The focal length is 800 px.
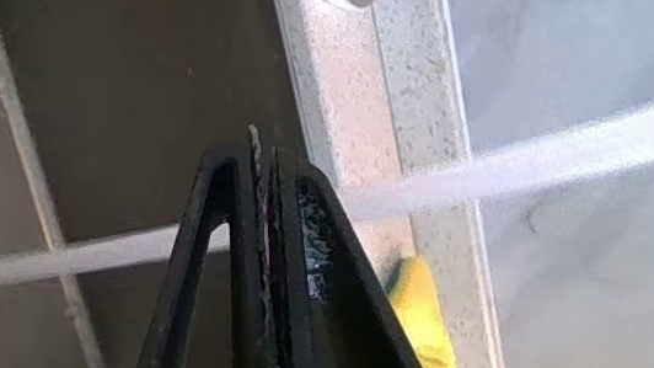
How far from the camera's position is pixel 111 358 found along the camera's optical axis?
1.859ft

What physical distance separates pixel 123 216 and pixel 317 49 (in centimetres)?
17.2

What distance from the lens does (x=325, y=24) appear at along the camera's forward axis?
480 mm

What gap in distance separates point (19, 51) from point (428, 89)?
0.911 ft

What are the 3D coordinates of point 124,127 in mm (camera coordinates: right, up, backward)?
(-130, 36, -502)

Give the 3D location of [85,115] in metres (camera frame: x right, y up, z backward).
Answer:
(-0.158, 0.045, -0.507)

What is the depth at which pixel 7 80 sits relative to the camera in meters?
0.51

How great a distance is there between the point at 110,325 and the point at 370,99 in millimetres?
242

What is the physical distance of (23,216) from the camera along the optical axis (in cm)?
52.0

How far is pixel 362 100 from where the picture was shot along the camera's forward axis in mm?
529

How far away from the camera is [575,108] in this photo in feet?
1.80

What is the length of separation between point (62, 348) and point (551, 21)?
15.30 inches

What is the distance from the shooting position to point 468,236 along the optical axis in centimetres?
59.8

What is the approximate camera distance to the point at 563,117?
552 millimetres

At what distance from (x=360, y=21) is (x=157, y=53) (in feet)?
0.45

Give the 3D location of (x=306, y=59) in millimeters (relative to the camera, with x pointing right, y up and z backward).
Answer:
(-13, 71, -463)

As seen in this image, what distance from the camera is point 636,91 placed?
534 millimetres
